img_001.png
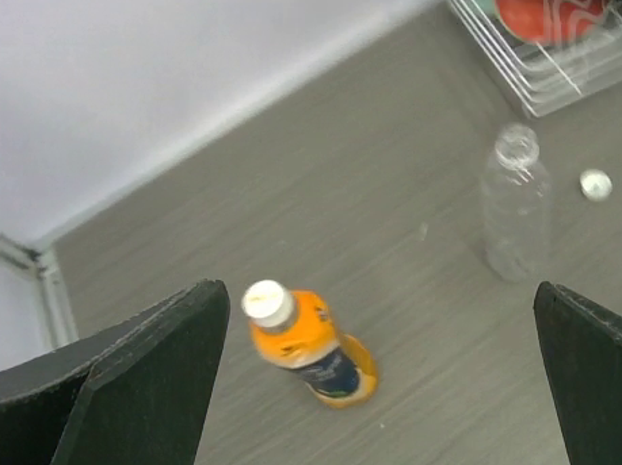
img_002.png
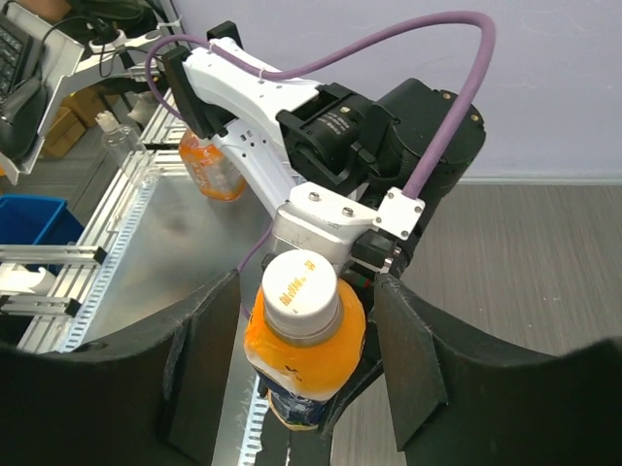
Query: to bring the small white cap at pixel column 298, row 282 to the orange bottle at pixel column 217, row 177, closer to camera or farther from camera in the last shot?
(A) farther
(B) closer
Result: (A) farther
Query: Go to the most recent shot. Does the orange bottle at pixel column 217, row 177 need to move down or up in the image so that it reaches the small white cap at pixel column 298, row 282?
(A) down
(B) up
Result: (A) down
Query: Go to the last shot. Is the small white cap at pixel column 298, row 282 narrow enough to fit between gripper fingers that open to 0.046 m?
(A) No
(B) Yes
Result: (B) Yes
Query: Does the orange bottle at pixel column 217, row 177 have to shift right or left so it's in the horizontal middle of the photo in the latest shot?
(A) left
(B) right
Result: (B) right
